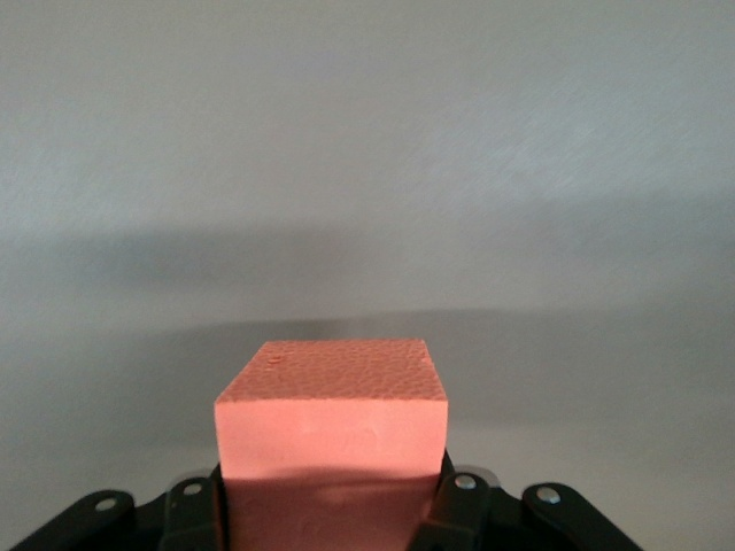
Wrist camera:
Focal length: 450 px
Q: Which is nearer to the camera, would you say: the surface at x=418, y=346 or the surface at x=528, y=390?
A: Looks like the surface at x=418, y=346.
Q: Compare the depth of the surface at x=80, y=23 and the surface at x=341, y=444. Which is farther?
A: The farther one is the surface at x=80, y=23.
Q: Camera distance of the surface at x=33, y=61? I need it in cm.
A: 21.5 cm.
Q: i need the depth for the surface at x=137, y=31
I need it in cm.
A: About 21.3 cm from the camera.
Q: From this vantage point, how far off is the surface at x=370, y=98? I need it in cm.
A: Looks like 21.8 cm.
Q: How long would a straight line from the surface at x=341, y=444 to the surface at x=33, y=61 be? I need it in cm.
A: They're about 24.0 cm apart.
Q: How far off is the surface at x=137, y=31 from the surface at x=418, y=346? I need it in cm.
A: Estimated: 20.0 cm.
